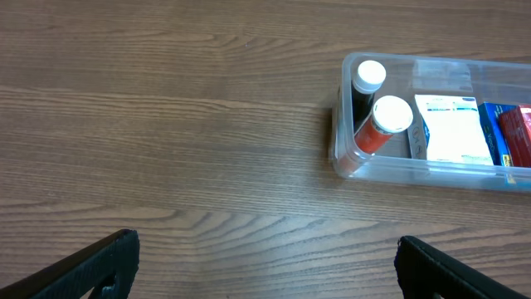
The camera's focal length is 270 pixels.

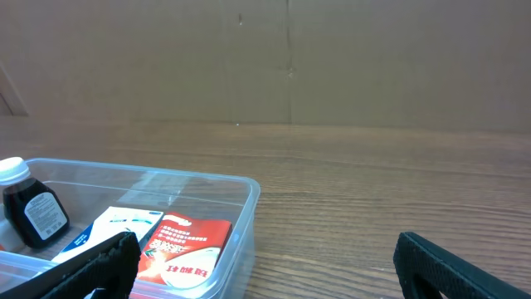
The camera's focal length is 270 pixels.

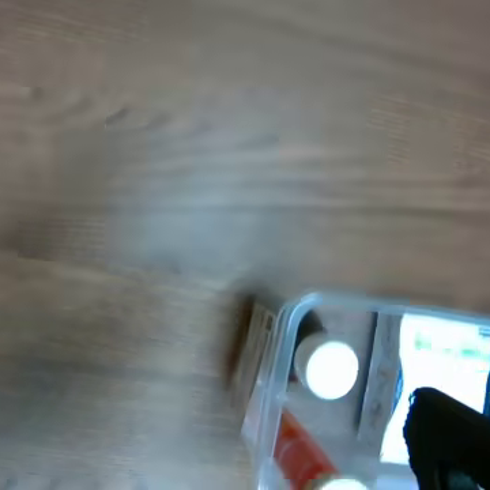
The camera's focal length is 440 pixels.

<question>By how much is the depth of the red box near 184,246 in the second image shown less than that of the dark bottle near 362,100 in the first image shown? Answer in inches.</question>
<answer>1.9 inches</answer>
